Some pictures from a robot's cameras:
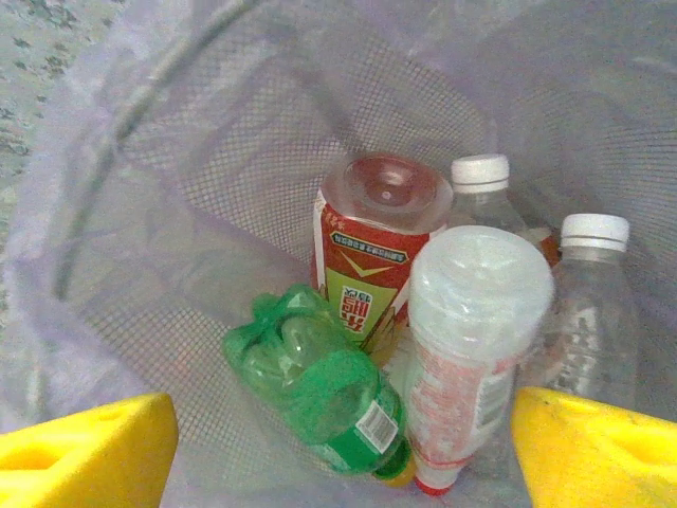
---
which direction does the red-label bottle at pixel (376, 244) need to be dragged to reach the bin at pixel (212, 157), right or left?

left

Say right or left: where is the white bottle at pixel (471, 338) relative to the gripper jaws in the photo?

right

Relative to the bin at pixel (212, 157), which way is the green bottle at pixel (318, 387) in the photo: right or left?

right

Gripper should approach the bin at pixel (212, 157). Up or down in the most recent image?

up

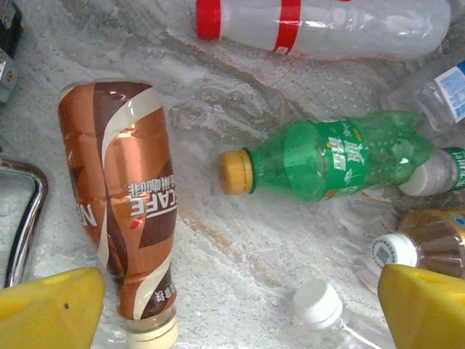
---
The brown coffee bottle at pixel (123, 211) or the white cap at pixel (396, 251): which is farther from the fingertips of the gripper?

white cap

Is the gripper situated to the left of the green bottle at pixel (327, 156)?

yes

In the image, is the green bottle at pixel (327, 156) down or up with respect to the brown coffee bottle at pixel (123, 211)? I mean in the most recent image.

up

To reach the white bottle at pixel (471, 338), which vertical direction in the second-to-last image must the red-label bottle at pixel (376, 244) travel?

down

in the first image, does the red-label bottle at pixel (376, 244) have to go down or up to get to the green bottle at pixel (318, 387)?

down

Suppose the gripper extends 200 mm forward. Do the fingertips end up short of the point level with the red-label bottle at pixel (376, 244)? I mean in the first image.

no

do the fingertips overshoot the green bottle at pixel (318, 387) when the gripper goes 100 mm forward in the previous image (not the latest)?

yes

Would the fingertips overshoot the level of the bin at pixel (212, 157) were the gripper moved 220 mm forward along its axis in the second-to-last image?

yes

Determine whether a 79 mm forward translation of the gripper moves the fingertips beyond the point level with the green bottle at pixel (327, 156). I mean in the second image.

no

